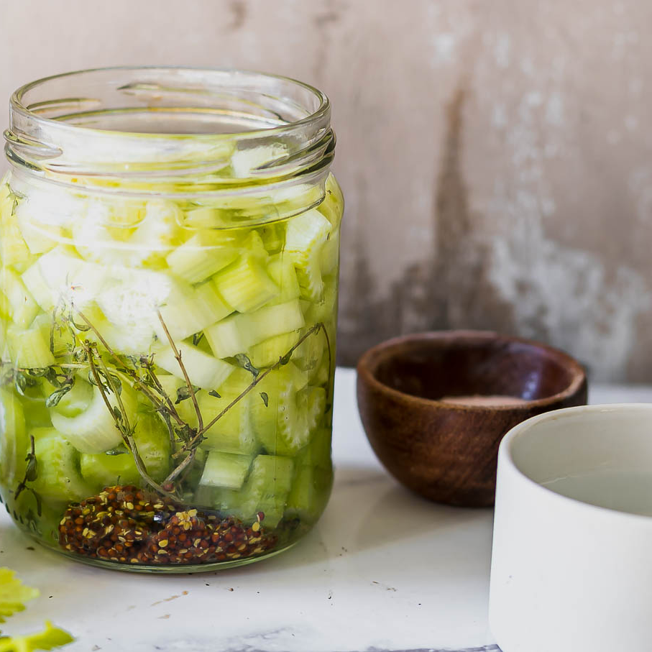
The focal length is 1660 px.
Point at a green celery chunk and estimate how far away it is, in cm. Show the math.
Pixel: (253, 328)
Edges: (208, 343), (301, 311)
Apparent span = √((301 - 208)² + (343 - 311)²) = 98 px
Actual span ≈ 2.4 cm
Distance = focal length × actual span / apparent span = 1660 × 2.4 / 98 = 40.7 cm
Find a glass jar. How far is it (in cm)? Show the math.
Pixel: (165, 314)
Edges: (161, 568), (173, 67)
Apparent span = √((173 - 161)² + (568 - 67)²) = 501 px
Actual span ≈ 12.4 cm
Distance = focal length × actual span / apparent span = 1660 × 12.4 / 501 = 41.1 cm
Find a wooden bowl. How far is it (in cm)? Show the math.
Pixel: (468, 412)
Edges: (366, 436), (580, 366)
Apparent span = √((580 - 366)² + (436 - 366)²) = 225 px
Actual span ≈ 6.3 cm
Distance = focal length × actual span / apparent span = 1660 × 6.3 / 225 = 46.5 cm
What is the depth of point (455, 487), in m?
0.456
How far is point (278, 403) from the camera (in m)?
0.413
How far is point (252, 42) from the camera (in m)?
0.548
